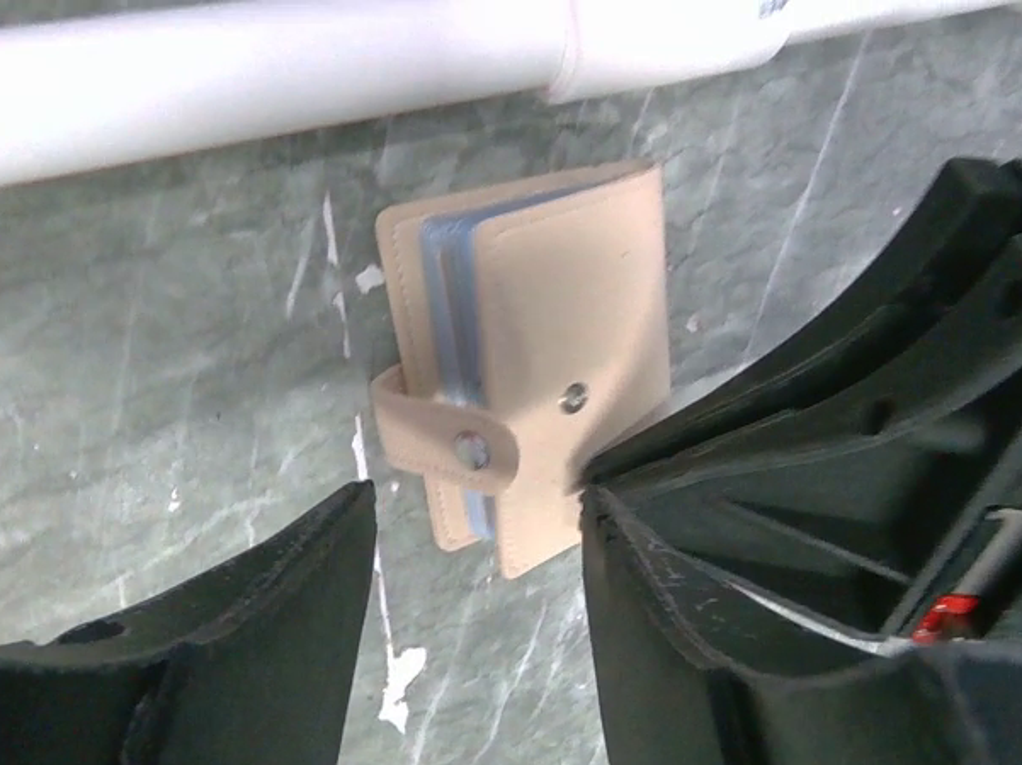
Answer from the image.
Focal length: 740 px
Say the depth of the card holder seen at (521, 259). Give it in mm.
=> 176 mm.
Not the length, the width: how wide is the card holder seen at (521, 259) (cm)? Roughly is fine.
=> 8 cm.
